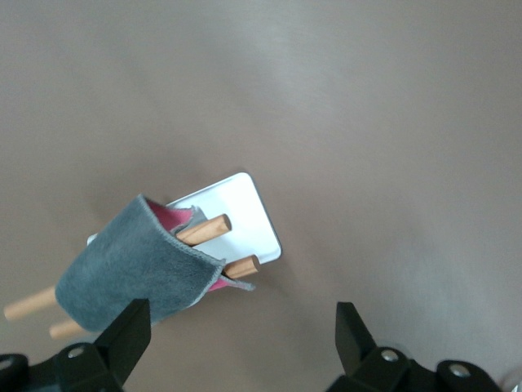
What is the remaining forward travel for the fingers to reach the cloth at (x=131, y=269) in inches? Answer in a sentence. It's 3.7 inches.
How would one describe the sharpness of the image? Slightly soft and grainy.
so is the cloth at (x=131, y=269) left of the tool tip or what Yes
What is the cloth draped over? The cloth is draped over two wooden rods and part of a white, flat object with rounded corners.
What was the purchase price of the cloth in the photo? The photo cannot show this.
